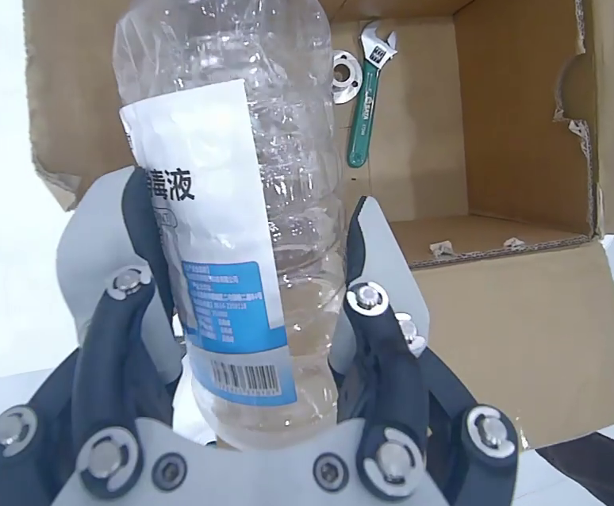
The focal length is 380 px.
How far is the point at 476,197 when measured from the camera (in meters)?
0.420

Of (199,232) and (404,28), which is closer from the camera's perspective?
(199,232)

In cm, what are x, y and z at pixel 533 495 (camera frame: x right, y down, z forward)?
(80.5, 86.2, 149.4)

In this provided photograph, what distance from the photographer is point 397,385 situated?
7.8 cm

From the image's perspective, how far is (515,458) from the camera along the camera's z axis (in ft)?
0.251

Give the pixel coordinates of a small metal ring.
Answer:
(345, 73)

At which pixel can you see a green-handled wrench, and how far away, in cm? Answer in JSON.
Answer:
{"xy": [366, 98], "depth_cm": 37.6}

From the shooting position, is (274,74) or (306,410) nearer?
(274,74)

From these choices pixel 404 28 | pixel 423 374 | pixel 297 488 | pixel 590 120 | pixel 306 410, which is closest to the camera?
pixel 297 488

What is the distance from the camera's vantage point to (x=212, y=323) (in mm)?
111

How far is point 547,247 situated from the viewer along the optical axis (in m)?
0.294

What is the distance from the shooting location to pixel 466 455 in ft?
0.245

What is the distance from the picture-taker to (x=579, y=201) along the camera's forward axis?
0.306 metres

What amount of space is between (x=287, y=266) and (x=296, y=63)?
5.4cm

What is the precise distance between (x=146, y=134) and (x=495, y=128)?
371mm

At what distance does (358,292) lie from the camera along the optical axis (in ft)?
0.315

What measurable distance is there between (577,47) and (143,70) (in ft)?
1.062

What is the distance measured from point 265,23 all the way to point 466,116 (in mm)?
379

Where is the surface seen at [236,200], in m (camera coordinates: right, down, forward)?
(-0.018, -0.013, 0.094)

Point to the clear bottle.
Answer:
(224,98)
